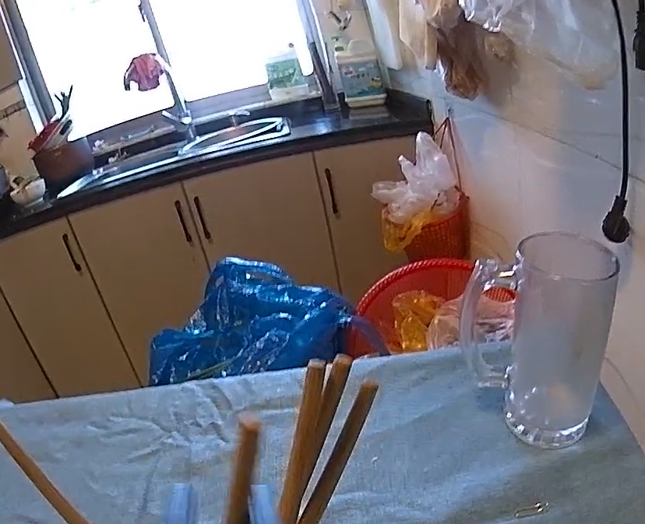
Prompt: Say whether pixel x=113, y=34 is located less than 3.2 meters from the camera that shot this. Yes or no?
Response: Yes

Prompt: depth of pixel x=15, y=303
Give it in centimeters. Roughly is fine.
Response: ~136 centimeters

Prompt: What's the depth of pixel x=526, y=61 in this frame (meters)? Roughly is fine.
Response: ~0.65 meters

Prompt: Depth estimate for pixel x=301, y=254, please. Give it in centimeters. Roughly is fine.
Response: ~138 centimeters

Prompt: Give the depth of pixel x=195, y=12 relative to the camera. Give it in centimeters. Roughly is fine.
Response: ~164 centimeters

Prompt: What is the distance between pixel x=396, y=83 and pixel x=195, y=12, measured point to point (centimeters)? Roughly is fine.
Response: ~80 centimeters

